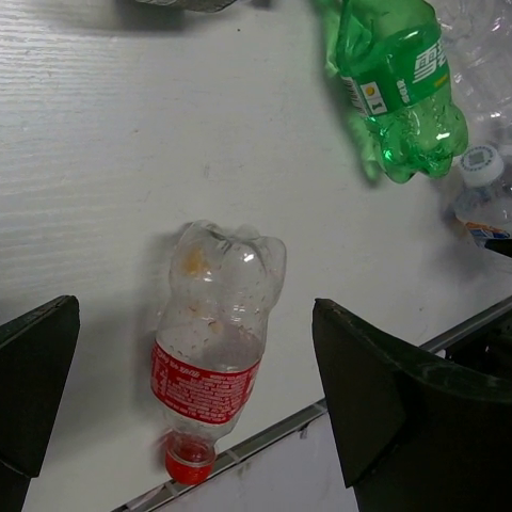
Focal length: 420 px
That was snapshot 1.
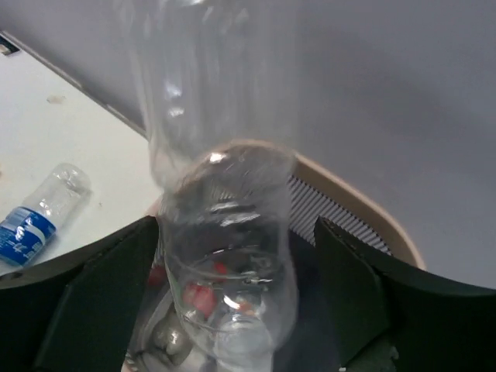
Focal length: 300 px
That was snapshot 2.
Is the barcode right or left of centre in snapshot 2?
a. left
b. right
a.
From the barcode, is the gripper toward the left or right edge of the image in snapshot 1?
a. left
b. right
a.
